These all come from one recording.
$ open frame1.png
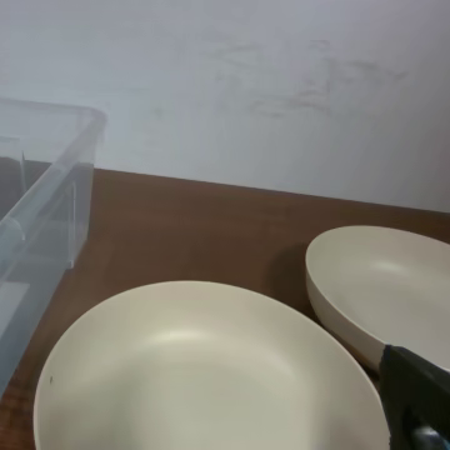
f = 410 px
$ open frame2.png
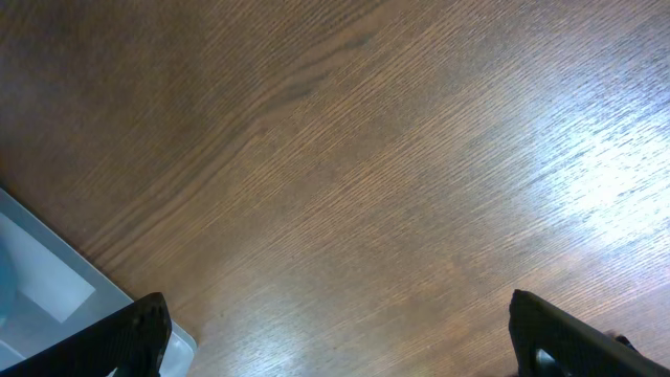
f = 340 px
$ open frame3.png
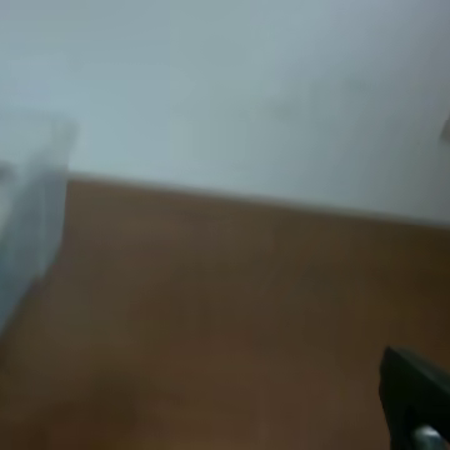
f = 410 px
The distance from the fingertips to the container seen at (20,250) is 28.4 centimeters.
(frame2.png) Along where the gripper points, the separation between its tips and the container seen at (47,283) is 18.5 centimeters.
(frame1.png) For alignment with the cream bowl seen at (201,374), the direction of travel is right.
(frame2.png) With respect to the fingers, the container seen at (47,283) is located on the left.
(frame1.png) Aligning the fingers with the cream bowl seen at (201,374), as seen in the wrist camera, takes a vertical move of 16.0 centimeters down.
